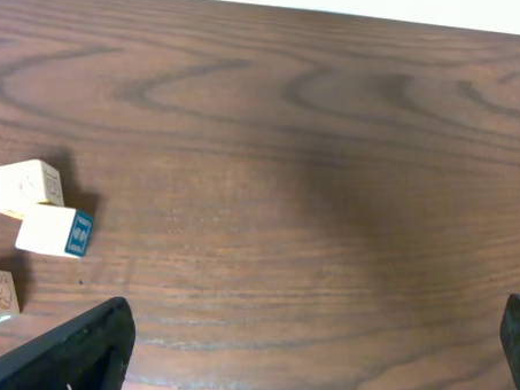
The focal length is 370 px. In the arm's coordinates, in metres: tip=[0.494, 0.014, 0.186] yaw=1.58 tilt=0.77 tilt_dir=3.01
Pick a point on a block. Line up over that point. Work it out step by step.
Block: at (26, 181)
Going straight down, the gripper lands at: (275, 324)
Error right in the image ≈ -0.173 m
Error up in the image ≈ 0.089 m
Image right, in the arm's axes = (cos(yaw), sin(yaw)) = (cos(1.58), sin(1.58)) = (-0.009, 1.000)
Image up, in the arm's axes = (-sin(yaw), cos(yaw)) = (-1.000, -0.009)
Move = error right × image right + error up × image up = -0.173 × (-0.009, 1.000) + 0.089 × (-1.000, -0.009) = (-0.087, -0.174) m
New position = tip + move = (0.494, 0.014) + (-0.087, -0.174) = (0.407, -0.160) m
Length of the move = √((-0.087)² + (-0.174)²) = 0.195 m
Lined up before the move (within 0.02 m)? 0.195 ≥ 0.02, so no
